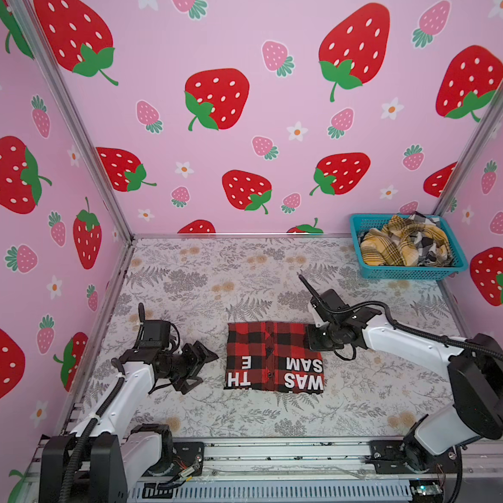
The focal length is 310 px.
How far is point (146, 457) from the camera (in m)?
0.590
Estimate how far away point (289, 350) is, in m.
0.889
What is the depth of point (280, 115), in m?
0.918
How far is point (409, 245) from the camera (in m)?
1.070
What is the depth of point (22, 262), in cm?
72.1
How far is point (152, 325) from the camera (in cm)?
70.5
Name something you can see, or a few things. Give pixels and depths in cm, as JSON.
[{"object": "yellow plaid shirt", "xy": [418, 240], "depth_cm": 107.0}, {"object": "teal plastic basket", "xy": [359, 223], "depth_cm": 117.4}]
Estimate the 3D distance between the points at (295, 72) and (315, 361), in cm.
78.5
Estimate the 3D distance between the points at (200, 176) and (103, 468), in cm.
88.3
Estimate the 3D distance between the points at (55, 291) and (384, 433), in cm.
93.6
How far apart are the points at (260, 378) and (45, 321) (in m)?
0.575
